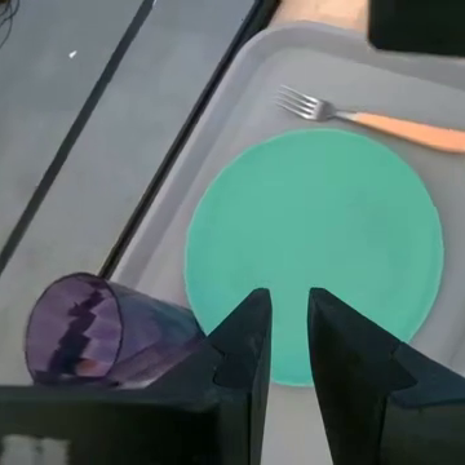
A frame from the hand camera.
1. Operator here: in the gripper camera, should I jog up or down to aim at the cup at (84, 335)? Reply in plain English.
Shift down.
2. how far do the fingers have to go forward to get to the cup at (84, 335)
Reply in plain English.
Roughly 19.4 centimeters ahead of the tips.
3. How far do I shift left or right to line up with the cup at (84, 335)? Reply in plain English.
About 14.2 centimeters left.
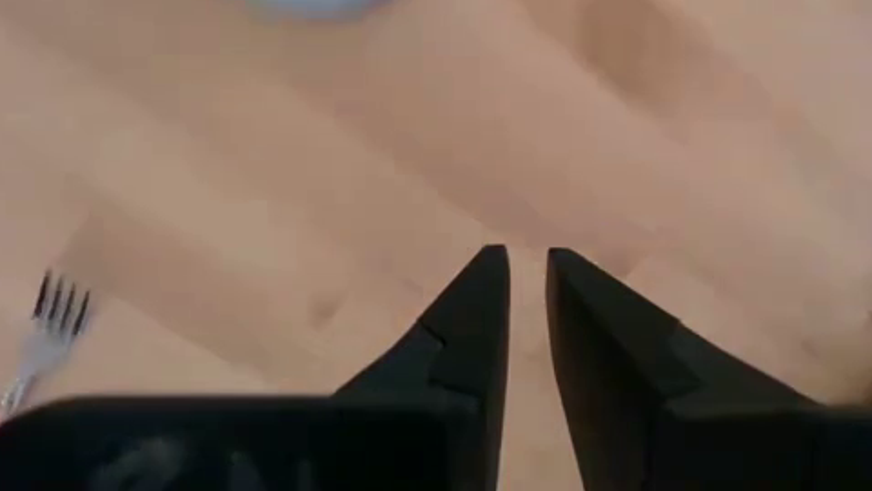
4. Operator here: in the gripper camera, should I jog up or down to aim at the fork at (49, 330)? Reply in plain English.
Shift down.
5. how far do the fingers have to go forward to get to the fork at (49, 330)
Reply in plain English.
Roughly 16.1 centimeters ahead of the tips.
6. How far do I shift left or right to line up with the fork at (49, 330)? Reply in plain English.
About 23.7 centimeters left.
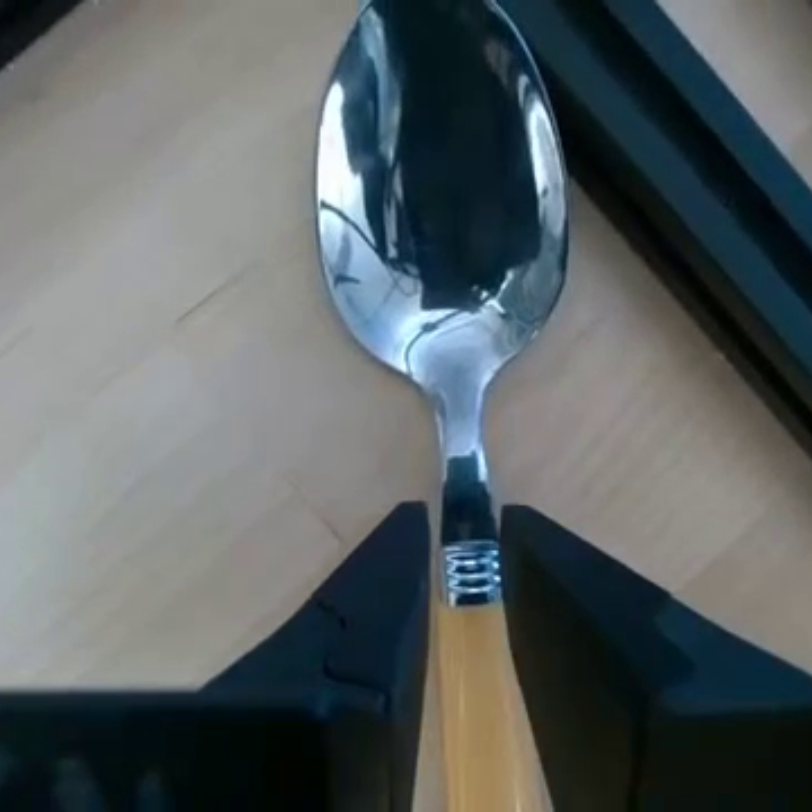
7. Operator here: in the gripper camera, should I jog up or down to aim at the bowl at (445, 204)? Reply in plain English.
Shift up.
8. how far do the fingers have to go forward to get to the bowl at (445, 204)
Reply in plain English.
Roughly 2.9 centimeters ahead of the tips.
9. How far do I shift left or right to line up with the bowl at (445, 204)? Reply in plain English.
About 0.5 centimeters left.
